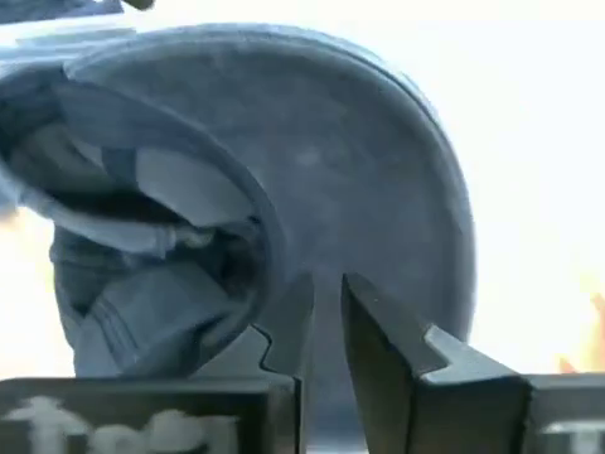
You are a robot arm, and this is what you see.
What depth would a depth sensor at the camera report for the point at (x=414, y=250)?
15.0 centimeters
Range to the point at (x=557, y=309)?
26.0 centimeters
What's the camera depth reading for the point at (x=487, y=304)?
26.4 centimeters
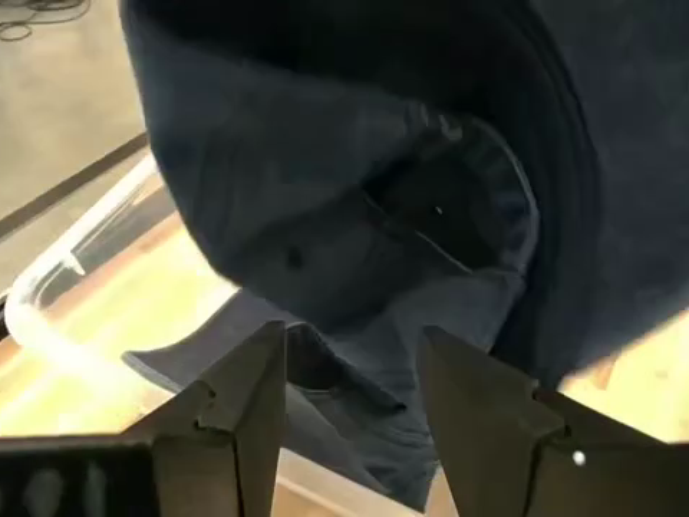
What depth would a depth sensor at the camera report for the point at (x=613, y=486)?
5.0 centimeters
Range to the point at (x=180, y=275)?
40.5 centimeters
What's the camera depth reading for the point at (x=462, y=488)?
8.4 centimeters
